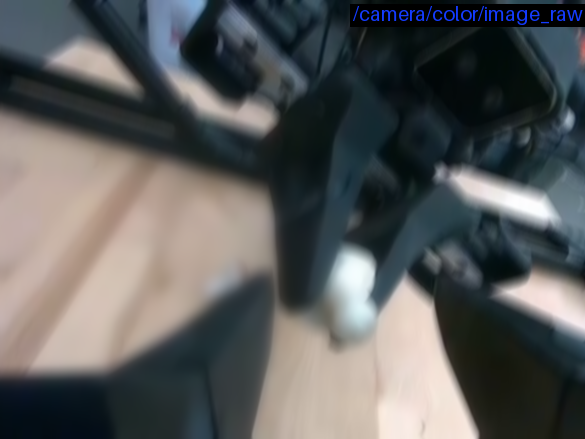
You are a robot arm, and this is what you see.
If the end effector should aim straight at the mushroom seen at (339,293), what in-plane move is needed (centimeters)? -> Left: 0.4 cm, then down: 0.5 cm.
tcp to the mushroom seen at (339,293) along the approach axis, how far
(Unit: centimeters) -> Approximately 0.7 cm.
